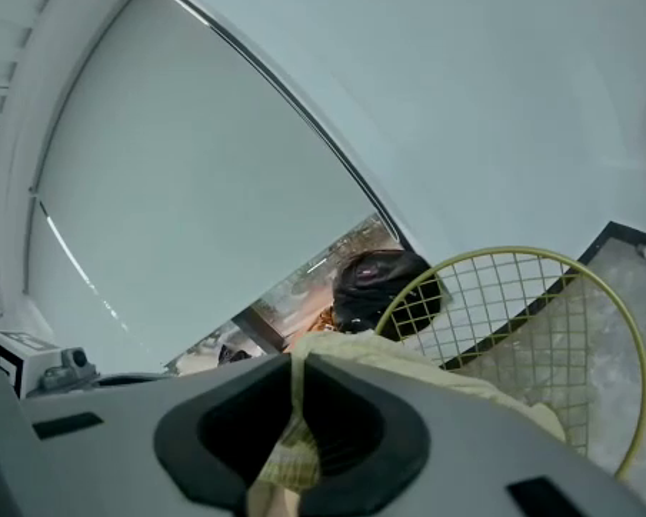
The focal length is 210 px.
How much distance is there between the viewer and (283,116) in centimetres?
71.8

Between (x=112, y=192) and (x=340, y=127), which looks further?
(x=112, y=192)

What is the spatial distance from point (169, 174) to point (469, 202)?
1179 mm

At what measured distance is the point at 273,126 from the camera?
28.77 inches

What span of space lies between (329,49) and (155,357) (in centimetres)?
195.5

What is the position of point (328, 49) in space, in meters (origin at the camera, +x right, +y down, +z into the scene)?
(0.028, -0.592, 0.467)

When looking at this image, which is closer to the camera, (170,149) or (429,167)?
(429,167)

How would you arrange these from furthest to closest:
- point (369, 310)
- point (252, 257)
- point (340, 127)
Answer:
point (252, 257), point (369, 310), point (340, 127)

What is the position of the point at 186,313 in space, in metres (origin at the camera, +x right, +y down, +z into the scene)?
(-0.754, 0.315, 1.056)

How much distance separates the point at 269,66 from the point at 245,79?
0.360 ft

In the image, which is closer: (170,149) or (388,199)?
(388,199)

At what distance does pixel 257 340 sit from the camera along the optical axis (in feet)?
3.76

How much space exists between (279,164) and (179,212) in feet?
1.70

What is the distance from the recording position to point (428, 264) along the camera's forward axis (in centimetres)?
75.1

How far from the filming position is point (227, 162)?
0.78 metres

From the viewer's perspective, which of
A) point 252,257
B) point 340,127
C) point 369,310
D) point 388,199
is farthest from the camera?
point 252,257

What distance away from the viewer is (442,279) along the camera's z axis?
70.4cm

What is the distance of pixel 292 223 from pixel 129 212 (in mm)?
882

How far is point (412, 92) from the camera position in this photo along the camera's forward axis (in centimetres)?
50.4

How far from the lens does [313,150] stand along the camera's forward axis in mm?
761

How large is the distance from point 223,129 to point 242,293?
73.5 cm

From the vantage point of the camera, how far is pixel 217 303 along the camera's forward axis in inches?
39.96

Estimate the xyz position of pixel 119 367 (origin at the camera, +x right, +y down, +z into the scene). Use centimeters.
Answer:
(-179.7, 101.7, 135.2)
